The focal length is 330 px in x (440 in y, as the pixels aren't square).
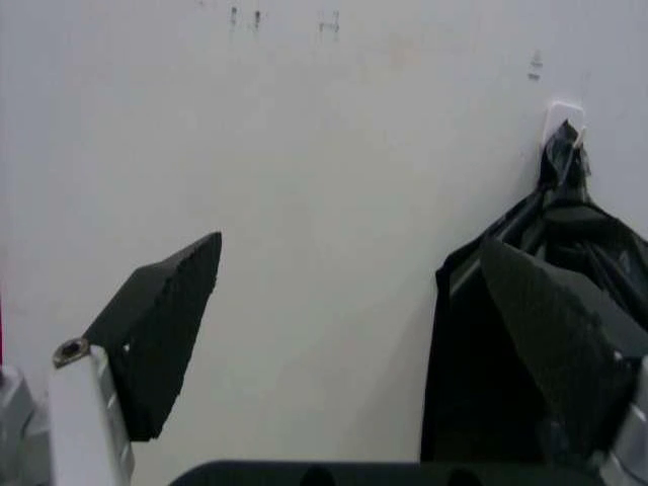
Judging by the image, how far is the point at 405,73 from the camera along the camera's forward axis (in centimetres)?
44.1

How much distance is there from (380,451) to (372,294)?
0.615 ft

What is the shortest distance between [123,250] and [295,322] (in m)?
0.251

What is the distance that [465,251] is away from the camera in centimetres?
46.4

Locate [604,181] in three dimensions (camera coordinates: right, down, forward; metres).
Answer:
(0.402, -0.068, 0.467)

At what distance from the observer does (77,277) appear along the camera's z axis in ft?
1.500

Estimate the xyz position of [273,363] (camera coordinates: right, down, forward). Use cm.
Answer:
(-7.1, 13.0, 48.3)

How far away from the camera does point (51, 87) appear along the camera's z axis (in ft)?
1.395

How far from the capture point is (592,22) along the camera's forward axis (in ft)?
1.447

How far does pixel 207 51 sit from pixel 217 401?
368 millimetres

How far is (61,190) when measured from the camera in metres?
0.442

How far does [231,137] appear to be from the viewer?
0.443 meters

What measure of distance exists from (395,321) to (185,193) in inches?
12.79

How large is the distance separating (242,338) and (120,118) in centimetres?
27.6

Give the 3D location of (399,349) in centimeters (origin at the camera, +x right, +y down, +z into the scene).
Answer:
(11.4, 11.6, 48.7)

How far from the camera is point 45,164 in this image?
437 millimetres

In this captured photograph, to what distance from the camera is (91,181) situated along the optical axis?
442 millimetres

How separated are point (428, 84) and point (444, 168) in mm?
88
